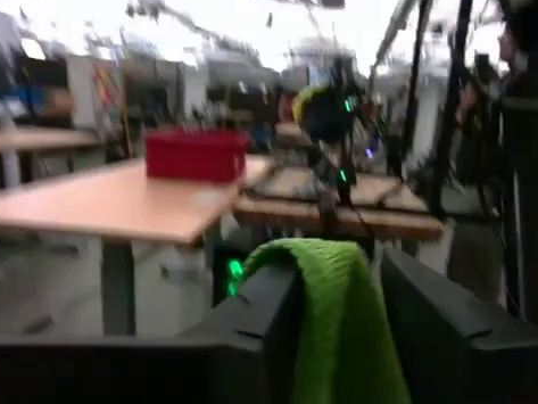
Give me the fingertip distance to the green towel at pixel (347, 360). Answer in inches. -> The green towel at pixel (347, 360) is 1.0 in away.
